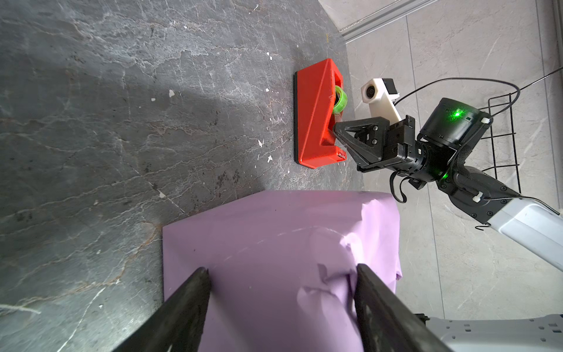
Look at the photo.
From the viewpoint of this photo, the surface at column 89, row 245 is 11.5 centimeters away.
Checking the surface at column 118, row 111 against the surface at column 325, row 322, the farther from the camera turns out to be the surface at column 118, row 111.
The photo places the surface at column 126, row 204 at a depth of 13.1 centimeters.
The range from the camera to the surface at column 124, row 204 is 13.0 centimeters.
